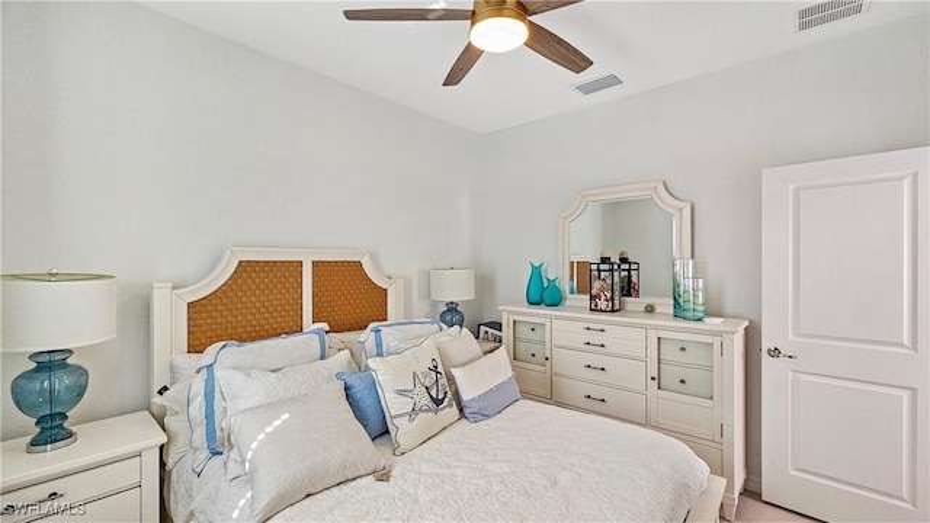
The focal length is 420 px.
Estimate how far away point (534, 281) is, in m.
3.46
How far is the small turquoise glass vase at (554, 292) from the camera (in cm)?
335.7
